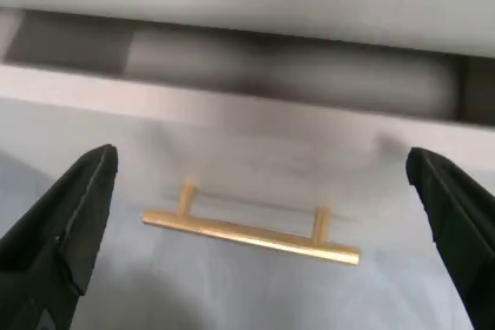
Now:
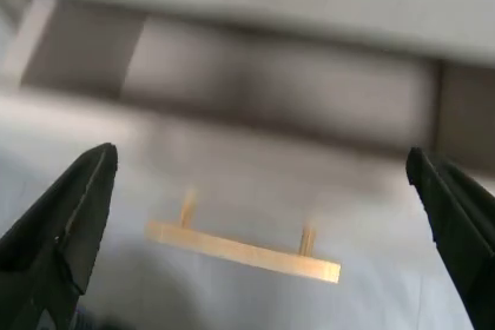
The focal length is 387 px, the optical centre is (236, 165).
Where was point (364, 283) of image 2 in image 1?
[388, 305]
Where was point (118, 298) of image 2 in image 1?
[127, 327]
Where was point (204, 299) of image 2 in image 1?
[216, 326]
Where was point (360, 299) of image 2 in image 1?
[384, 323]
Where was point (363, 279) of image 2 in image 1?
[387, 301]
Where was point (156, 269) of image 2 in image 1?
[165, 295]
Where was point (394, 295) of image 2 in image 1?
[422, 317]
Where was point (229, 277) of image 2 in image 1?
[242, 302]
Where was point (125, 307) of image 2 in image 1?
out of view
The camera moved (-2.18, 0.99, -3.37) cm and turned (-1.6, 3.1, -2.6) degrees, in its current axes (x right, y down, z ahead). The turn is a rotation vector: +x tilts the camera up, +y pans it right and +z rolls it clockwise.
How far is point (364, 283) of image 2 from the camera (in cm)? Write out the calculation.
Match in image 1: (388, 305)
Lens distortion: small
With the camera's turn undone = (388, 305) rotated by (1.6, -3.1, 2.6) degrees = (357, 296)
Parallax in y = 296 - 283 = 13 px
Pixels from centre = 296 - 165 = 131 px
Depth = (focal length * move down - pixels from centre * move ahead) / parallax = (387 * 0.99 - 131 * (-3.37)) / 13 = (383.13 - (-441.47)) / 13 = 824.6 / 13 = 63.4 cm
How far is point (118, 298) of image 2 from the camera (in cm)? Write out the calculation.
Match in image 1: (127, 327)
Lens distortion: small
With the camera's turn undone = (127, 327) rotated by (1.6, -3.1, 2.6) degrees = (98, 312)
Parallax in x = 98 - 118 = -20 px
Pixels from centre = 98 - 236 = -138 px
Depth = (focal length * move right - pixels from centre * move ahead) / parallax = (387 * (-2.18) - (-138) * (-3.37)) / (-20) = (-843.66 - 465.06) / (-20) = -1308.72 / (-20) = 65.4 cm
